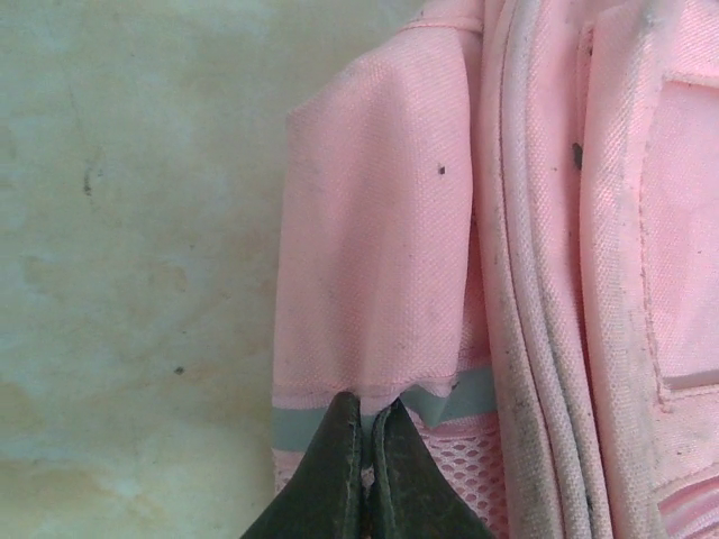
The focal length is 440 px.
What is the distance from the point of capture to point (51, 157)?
100 millimetres

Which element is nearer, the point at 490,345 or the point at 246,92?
the point at 490,345

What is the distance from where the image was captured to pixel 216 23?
11.4cm

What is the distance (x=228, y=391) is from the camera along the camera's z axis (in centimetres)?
10.8

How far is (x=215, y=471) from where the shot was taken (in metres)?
0.11

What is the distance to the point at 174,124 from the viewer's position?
4.29 inches

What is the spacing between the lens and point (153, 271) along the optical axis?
104 millimetres

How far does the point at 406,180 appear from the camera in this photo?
0.292ft

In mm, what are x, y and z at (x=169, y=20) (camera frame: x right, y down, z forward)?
(-48, -63, 111)

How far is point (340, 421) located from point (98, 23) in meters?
0.11

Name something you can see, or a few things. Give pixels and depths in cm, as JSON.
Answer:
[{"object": "grey reflective strip", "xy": [453, 399], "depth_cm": 9.2}, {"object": "bag", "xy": [382, 258], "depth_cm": 9.2}]

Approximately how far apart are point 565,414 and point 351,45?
11.1 centimetres

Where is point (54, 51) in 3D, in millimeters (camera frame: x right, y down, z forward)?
(-71, -51, 102)

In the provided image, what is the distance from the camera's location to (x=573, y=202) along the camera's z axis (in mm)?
94

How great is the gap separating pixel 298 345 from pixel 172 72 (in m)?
0.07

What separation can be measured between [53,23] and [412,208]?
0.314 ft

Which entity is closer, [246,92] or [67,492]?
[67,492]
